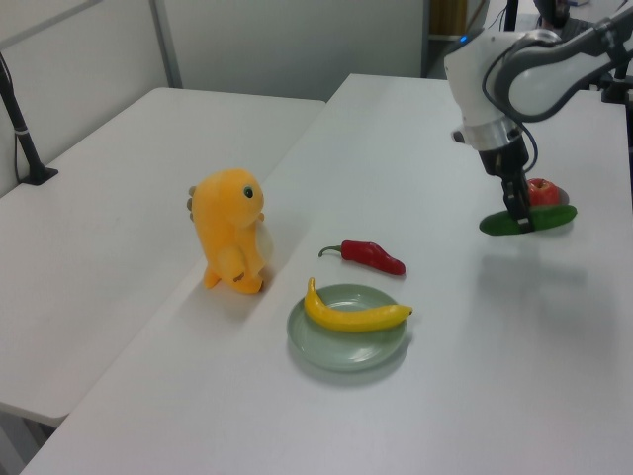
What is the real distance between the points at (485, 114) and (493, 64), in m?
0.077
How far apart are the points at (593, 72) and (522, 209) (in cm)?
26.8
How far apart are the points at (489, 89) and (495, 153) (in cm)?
11.4
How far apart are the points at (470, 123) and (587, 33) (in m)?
0.229
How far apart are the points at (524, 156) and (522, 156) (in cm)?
0.6
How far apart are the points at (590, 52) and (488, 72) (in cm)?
16.4
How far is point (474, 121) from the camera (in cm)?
97.7
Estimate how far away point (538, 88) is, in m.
0.829
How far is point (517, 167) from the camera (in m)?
1.007
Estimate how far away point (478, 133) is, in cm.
98.5
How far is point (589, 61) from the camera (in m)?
0.807
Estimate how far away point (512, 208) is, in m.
1.018
